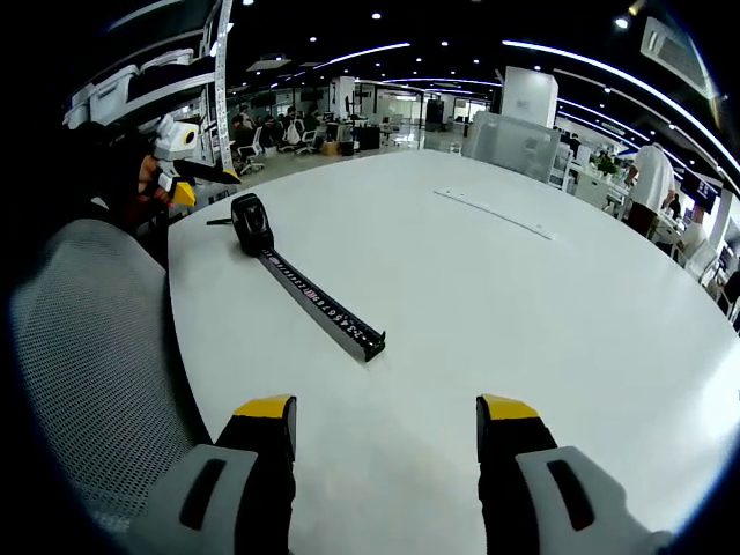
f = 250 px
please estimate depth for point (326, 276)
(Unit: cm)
30.4 centimeters
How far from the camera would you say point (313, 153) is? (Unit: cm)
425.8 centimeters
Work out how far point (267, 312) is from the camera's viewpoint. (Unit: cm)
25.4 centimeters
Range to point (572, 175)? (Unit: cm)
204.7 centimeters
